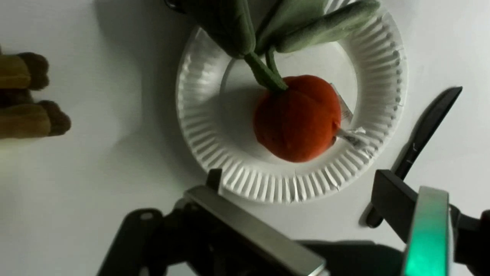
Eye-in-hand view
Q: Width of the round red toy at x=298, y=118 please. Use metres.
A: 0.067
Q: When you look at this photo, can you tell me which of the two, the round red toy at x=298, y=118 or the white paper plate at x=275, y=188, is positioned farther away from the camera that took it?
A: white paper plate
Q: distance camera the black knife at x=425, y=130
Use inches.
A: 12.2
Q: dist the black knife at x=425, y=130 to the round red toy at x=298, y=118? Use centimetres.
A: 18.3
